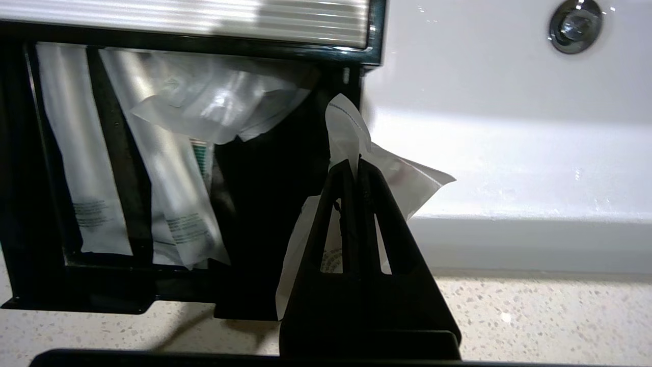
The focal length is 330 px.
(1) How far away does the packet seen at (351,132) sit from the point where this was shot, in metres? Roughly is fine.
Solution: around 0.14 metres
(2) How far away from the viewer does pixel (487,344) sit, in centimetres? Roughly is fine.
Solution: around 27 centimetres
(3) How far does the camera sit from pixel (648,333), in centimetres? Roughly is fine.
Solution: around 27 centimetres
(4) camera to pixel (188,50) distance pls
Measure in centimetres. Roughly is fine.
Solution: around 16 centimetres
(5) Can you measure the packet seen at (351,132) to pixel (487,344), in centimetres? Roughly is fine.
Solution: around 24 centimetres
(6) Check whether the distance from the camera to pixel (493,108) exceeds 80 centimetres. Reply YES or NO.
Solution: NO
